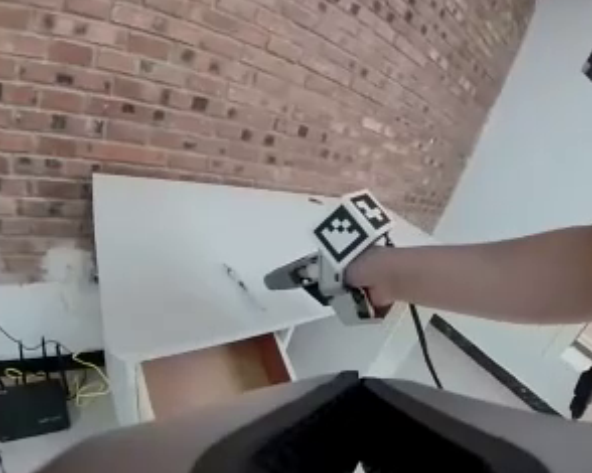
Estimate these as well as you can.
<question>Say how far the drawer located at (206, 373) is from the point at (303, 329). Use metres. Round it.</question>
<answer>about 0.9 m</answer>
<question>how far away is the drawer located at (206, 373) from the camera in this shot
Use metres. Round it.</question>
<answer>about 0.6 m</answer>
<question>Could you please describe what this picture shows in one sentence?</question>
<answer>A person's arm reaches over a white desk against a brick wall, holding a hand-held device with black-and-white square markers on it, near a slim object lying on the desktop.</answer>
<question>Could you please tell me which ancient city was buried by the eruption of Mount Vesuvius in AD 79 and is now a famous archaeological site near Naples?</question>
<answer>Pompeii</answer>
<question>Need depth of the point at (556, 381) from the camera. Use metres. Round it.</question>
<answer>about 1.3 m</answer>
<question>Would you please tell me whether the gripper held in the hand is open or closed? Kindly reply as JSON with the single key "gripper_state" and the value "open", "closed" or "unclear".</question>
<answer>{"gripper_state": "unclear"}</answer>
